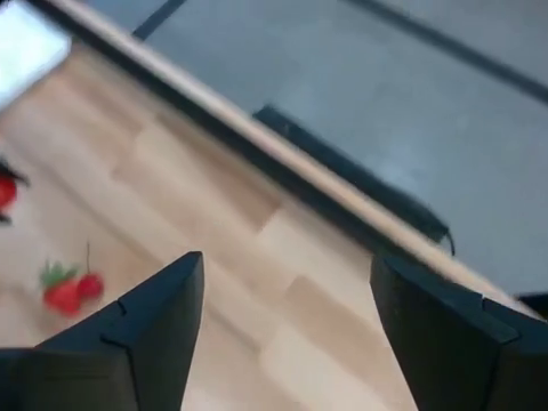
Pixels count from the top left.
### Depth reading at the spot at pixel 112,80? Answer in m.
~0.420 m

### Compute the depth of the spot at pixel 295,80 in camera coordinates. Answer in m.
~1.423 m

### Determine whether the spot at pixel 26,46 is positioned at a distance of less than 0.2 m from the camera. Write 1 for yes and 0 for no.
0

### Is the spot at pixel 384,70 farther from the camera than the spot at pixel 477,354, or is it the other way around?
the spot at pixel 384,70

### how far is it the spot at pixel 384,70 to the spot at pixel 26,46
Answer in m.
~1.275 m

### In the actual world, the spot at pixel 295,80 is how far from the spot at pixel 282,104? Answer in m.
~0.118 m

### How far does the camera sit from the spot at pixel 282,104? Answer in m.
~1.389 m

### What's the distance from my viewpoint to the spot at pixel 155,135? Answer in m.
~0.394 m

